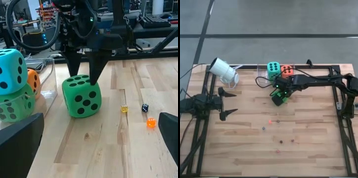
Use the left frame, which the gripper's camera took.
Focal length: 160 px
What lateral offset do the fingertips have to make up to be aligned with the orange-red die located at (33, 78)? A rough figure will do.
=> left: 17cm
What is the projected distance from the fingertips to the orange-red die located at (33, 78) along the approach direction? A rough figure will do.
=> 35cm
